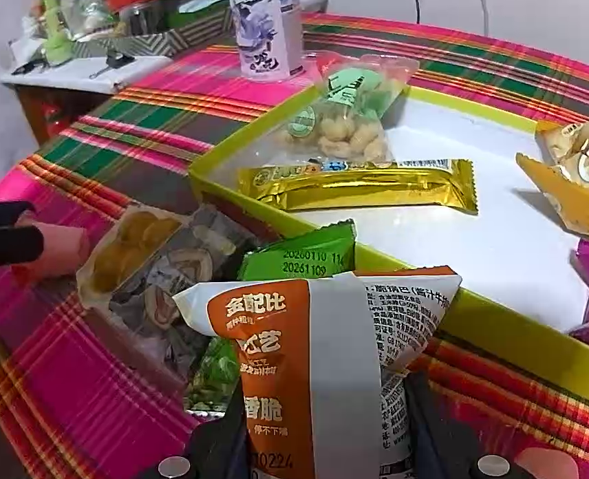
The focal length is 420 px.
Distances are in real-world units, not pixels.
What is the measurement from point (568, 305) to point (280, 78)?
0.322m

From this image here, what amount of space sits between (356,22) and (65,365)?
55.4cm

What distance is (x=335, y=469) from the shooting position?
86mm

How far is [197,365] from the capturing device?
16.2 cm

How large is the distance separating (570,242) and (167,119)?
33.6 cm

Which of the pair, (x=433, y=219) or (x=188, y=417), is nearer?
(x=188, y=417)

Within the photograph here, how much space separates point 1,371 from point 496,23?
2.622ft

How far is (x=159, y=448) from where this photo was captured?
15.1 centimetres

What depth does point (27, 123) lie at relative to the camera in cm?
100.3

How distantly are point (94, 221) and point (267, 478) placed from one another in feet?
0.769

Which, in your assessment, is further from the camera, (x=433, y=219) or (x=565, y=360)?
(x=433, y=219)

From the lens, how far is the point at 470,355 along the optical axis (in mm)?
161

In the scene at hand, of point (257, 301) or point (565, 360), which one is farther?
point (565, 360)

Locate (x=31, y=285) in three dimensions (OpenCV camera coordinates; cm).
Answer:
(-16.9, 2.6, 23.4)

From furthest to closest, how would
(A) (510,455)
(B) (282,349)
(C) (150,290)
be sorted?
(C) (150,290) → (A) (510,455) → (B) (282,349)

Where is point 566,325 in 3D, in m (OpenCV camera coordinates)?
(0.122, 0.037, 0.159)

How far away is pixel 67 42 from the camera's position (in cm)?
68.3

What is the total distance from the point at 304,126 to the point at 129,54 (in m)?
0.487

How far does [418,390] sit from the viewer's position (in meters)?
0.097

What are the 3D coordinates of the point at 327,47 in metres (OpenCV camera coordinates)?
(0.036, -0.229, 0.465)

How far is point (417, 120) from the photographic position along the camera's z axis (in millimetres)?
283

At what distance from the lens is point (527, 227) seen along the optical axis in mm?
205

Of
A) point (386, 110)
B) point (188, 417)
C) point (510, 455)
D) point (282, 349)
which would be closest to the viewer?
point (282, 349)
